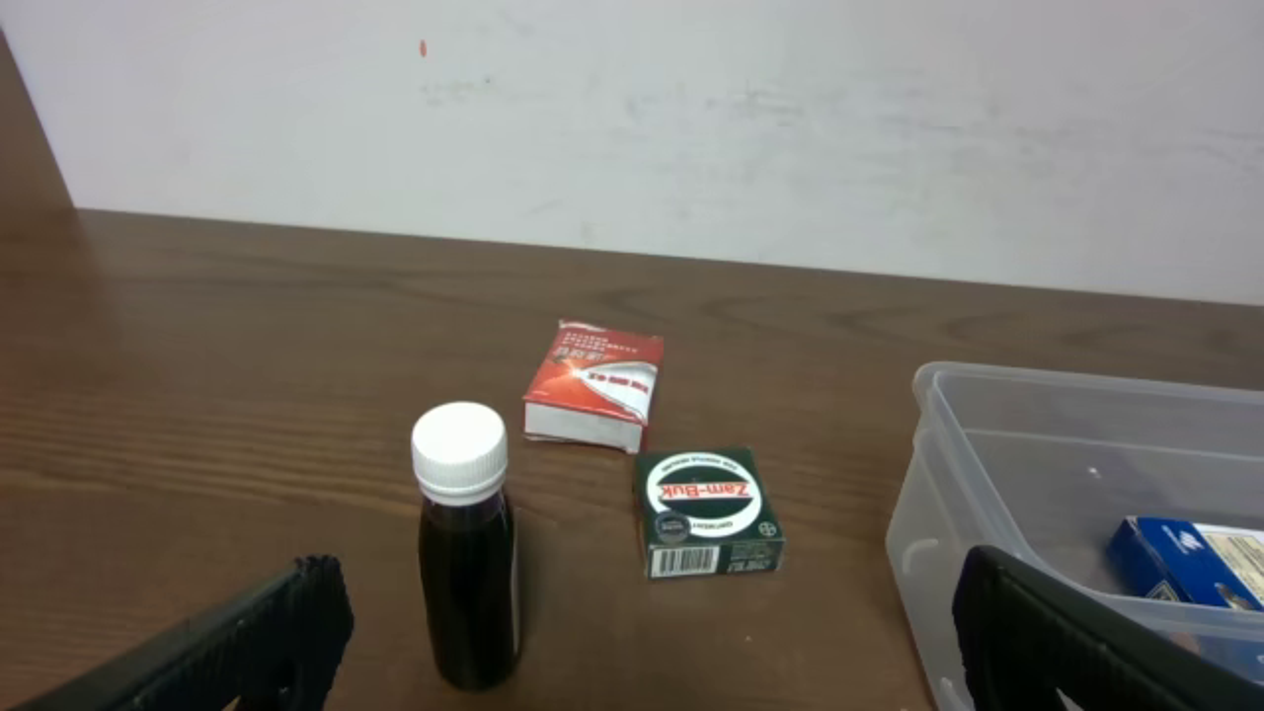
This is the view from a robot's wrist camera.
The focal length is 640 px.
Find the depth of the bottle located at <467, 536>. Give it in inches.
8.2 inches

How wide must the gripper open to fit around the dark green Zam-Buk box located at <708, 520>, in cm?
6.2 centimeters

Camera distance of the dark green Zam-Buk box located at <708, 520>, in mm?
295 millimeters

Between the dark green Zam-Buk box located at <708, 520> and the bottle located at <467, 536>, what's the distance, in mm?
125 millimeters

